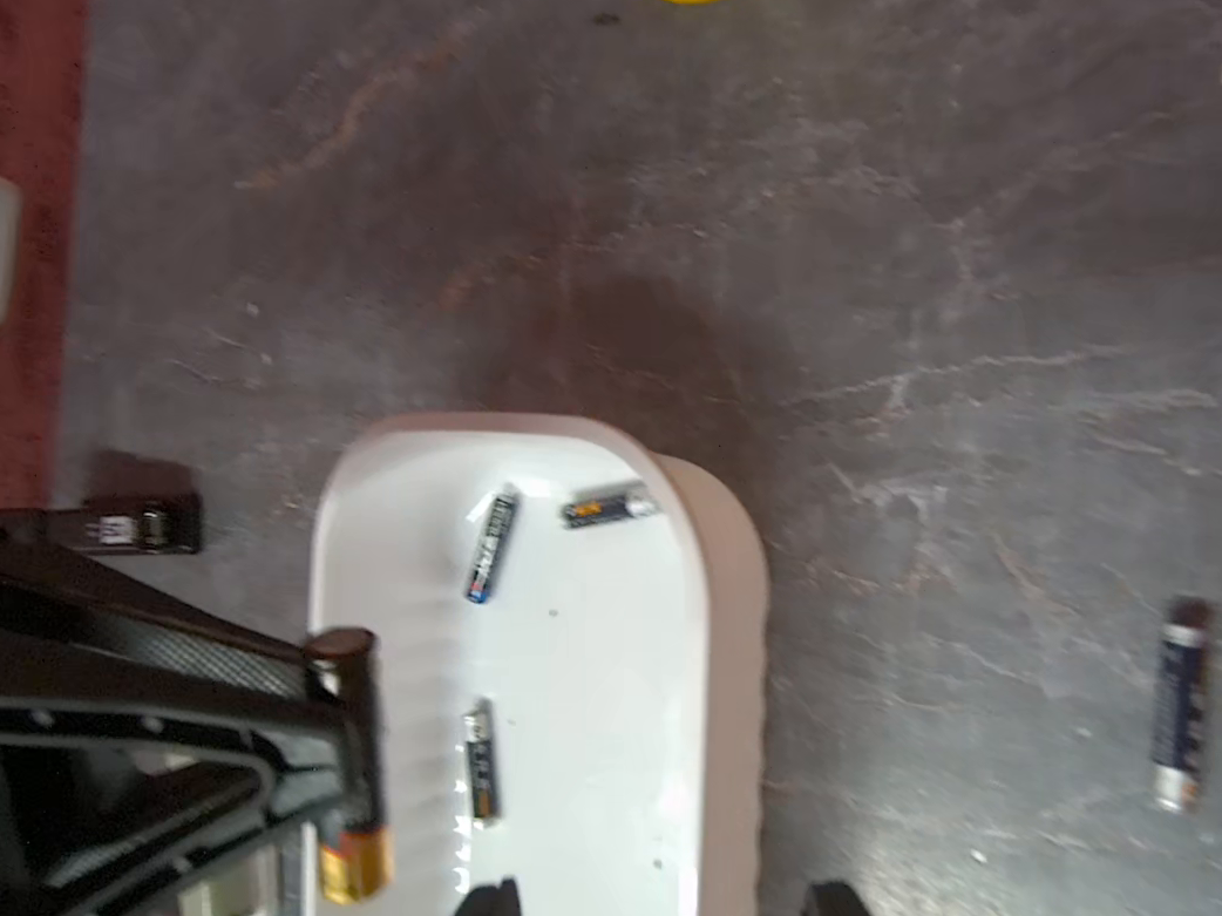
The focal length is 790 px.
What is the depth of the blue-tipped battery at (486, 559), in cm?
29.9
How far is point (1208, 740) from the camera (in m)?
0.195
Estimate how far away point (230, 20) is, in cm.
43.9
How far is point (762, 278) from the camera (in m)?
0.261
